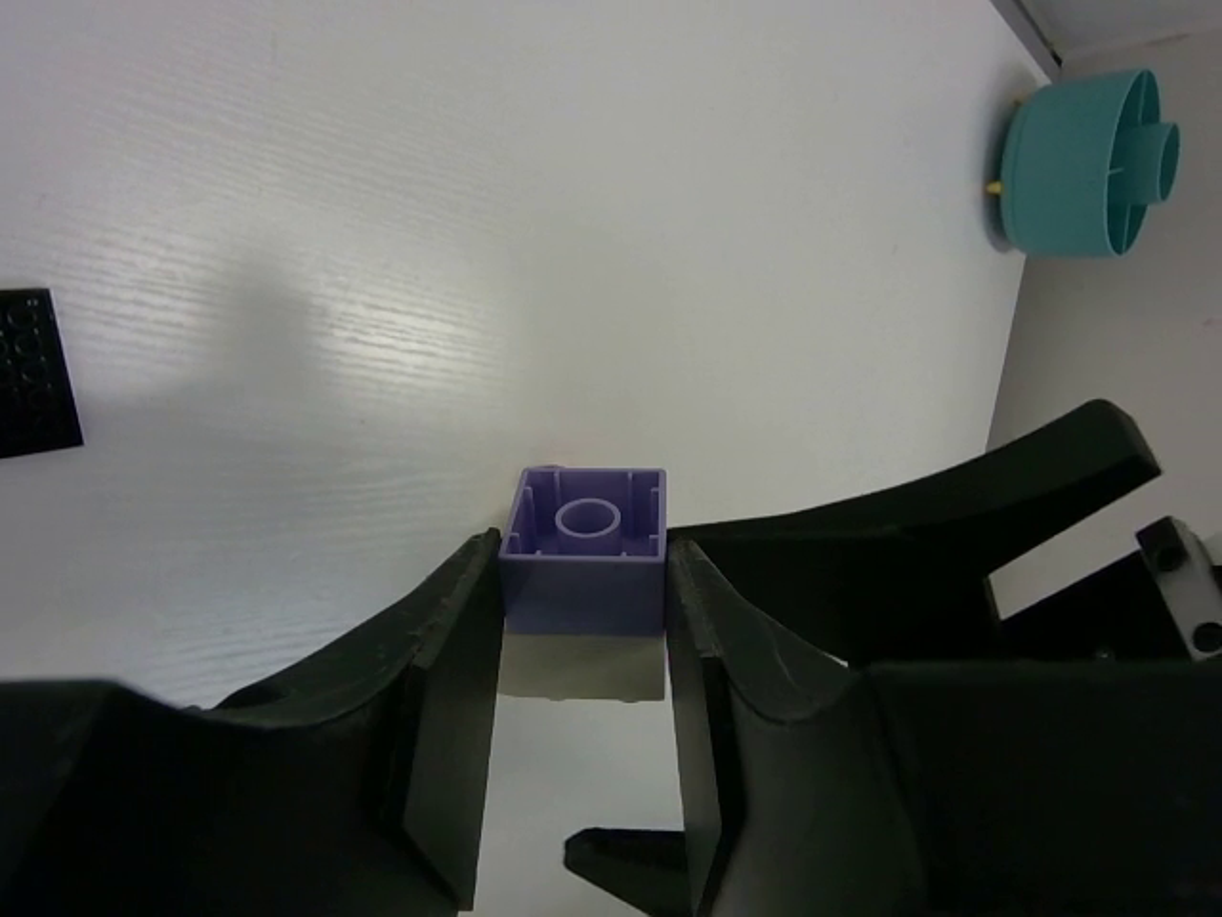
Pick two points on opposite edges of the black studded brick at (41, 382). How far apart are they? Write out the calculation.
True size ≈ 4.7 cm
Endpoints: (41, 291), (41, 451)
Apparent size = 451 - 291 = 160 px
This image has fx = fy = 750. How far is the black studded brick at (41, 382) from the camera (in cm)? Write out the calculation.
Distance from the camera = focal length * true size / apparent size = 750 * 4.7 / 160 = 22.0 cm
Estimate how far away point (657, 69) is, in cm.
36.5
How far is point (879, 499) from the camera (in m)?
0.188
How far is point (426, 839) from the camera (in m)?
0.085
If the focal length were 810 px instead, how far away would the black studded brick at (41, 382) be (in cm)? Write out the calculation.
Distance from the camera = focal length * true size / apparent size = 810 * 4.7 / 160 = 23.8 cm
